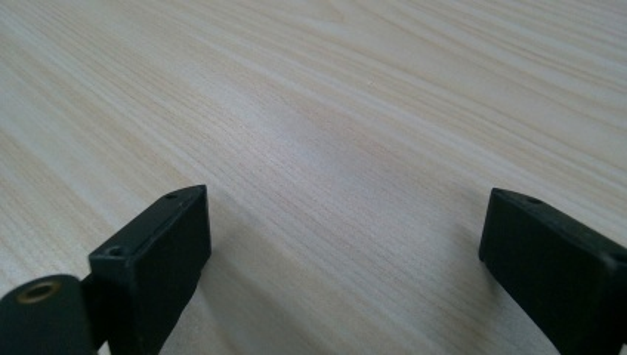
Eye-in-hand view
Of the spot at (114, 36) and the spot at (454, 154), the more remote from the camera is the spot at (114, 36).
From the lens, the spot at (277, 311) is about 9.5 cm away.
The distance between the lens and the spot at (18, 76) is 13.8 cm.
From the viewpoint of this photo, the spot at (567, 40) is 14.8 cm away.
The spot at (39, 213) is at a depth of 10.9 cm.
